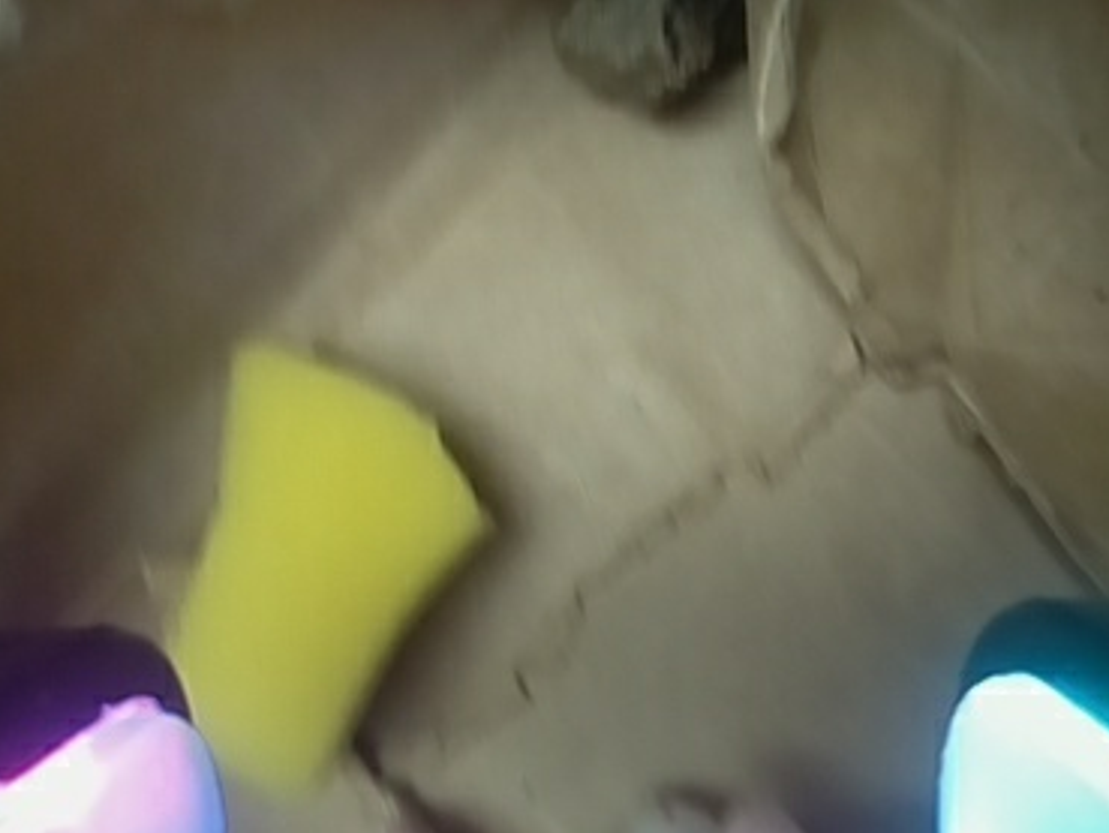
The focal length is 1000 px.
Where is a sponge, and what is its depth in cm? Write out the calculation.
Pixel: (347, 512)
Endpoints: (283, 791), (372, 389)
Size in the image = sqrt((372 - 283)^2 + (791 - 389)^2) = 412 px
Real size: about 5.5 cm
Distance from the camera = focal length * real size / size in the image = 1000 * 5.5 / 412 = 13.3 cm
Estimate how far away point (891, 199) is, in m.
0.158
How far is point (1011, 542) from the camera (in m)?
0.154
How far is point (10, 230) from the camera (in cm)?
14.3
